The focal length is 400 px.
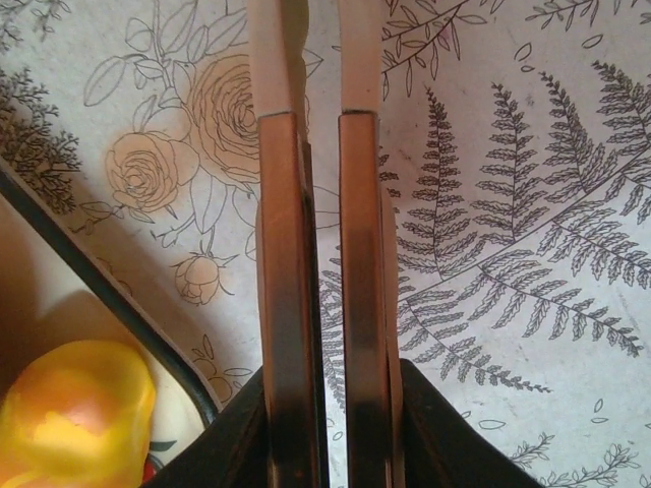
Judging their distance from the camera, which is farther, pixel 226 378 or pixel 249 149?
pixel 226 378

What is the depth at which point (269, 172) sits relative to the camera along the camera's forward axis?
0.238 feet

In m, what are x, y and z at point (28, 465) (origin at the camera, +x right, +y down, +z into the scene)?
(-0.089, 0.065, 0.118)

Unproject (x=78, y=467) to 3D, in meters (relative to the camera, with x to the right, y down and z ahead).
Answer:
(-0.076, 0.068, 0.121)

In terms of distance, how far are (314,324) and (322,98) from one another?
2.80 inches

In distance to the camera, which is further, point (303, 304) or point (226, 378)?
point (226, 378)

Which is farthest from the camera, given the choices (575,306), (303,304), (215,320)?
(215,320)

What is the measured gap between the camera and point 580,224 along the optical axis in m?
0.114

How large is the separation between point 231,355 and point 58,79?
0.357ft

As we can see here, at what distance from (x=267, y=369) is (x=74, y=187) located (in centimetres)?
10.9

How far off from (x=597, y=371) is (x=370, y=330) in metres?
0.098

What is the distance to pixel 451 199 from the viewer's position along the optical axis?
0.118 meters

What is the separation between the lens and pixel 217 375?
5.79 inches

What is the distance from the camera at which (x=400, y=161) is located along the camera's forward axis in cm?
11.7

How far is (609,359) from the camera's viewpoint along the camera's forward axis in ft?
0.402

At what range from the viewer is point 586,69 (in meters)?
0.104

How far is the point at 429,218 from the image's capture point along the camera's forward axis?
120mm
